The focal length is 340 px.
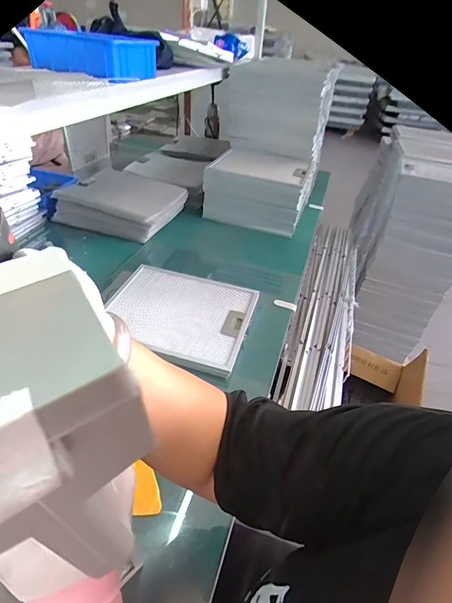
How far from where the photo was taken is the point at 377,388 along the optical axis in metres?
1.211

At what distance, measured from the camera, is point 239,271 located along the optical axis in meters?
1.344

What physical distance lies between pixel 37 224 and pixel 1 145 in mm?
258

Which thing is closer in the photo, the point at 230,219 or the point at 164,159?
the point at 230,219

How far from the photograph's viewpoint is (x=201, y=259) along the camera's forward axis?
1326mm

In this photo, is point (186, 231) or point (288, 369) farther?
point (186, 231)

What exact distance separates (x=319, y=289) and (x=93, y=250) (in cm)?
79.3

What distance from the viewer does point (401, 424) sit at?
0.257m

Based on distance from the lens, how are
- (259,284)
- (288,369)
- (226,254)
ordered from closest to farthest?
(288,369)
(226,254)
(259,284)

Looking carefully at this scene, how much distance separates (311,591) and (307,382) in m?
0.757

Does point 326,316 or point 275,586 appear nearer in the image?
point 275,586

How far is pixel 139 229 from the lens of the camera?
1.047m

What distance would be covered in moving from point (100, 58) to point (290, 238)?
0.753 metres

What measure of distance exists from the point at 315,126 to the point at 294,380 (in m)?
0.888

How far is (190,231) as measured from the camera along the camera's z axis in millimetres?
1214

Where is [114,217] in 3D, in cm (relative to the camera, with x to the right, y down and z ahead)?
(-34.2, -25.8, 104.4)

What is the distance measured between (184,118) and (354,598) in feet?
6.385

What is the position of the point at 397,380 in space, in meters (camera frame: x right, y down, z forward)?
(0.604, 0.277, 1.201)

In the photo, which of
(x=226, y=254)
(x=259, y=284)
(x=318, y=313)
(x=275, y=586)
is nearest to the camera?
(x=275, y=586)

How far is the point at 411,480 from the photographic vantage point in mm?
231

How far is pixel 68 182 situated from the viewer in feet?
4.145

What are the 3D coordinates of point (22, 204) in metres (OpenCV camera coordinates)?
(-0.602, -0.286, 1.007)

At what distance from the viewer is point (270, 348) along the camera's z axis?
3.835ft
